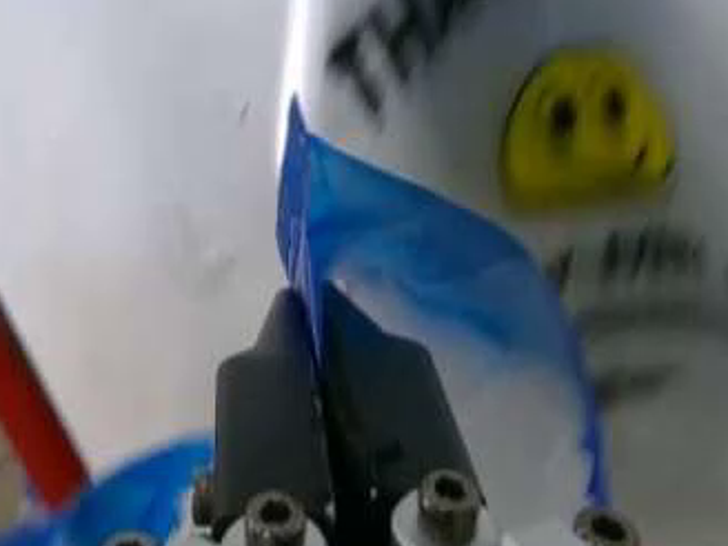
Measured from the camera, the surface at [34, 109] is 0.67 m away.
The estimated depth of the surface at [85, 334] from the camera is 0.81 m.
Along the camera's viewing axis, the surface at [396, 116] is 0.35 m out.
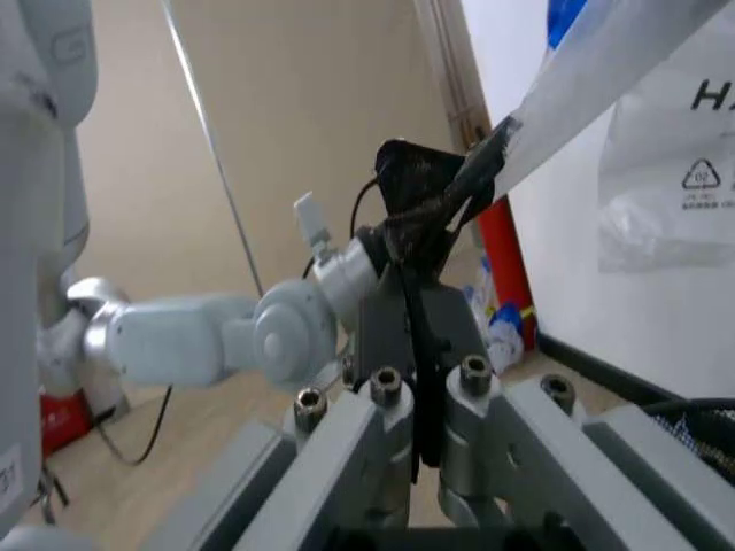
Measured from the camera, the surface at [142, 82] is 2.14 m away.
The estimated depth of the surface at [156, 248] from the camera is 2.32 m.
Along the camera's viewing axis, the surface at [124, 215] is 2.28 m out.
